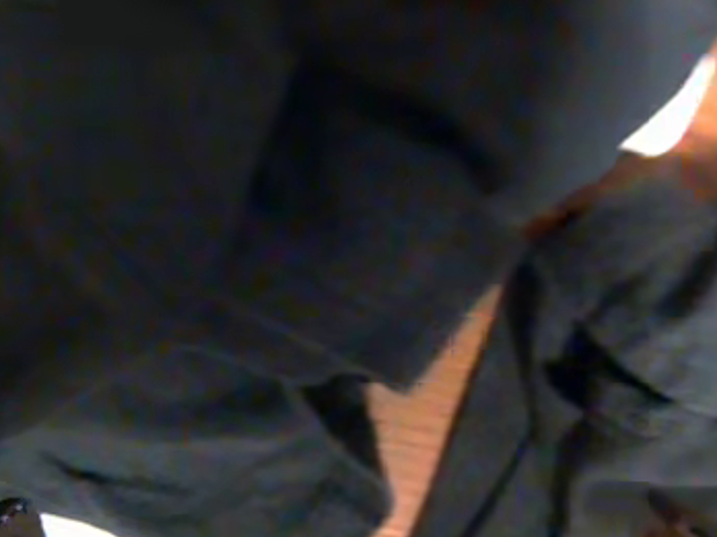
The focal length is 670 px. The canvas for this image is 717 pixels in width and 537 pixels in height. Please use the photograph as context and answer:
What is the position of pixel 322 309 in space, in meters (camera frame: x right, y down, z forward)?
(-0.007, 0.007, 0.120)

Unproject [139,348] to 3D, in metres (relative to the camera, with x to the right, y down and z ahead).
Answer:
(-0.037, 0.013, 0.110)

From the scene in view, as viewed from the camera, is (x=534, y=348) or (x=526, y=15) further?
(x=534, y=348)

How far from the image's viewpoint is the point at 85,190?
0.319ft

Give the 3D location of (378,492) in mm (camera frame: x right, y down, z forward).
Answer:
(4, 54, 161)

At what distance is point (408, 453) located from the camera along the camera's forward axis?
174 millimetres

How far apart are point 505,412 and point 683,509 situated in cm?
9.3

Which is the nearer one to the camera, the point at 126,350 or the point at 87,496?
the point at 126,350

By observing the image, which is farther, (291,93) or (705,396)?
(705,396)

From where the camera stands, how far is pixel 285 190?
0.386 feet

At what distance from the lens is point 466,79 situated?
130mm

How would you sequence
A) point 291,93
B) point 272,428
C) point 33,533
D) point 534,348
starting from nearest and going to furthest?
point 33,533
point 291,93
point 272,428
point 534,348

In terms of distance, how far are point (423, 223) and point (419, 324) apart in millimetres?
19

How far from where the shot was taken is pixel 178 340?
0.11 metres

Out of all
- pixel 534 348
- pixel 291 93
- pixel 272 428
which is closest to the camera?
pixel 291 93

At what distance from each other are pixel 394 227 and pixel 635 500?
0.10 metres

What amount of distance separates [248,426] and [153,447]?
0.067 feet

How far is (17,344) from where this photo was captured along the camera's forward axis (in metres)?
0.10

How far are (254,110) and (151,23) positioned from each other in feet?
0.07

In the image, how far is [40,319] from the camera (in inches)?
4.11

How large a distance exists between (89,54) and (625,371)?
0.403ft

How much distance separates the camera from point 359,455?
0.16m

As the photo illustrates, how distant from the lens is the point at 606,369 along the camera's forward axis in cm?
15.2
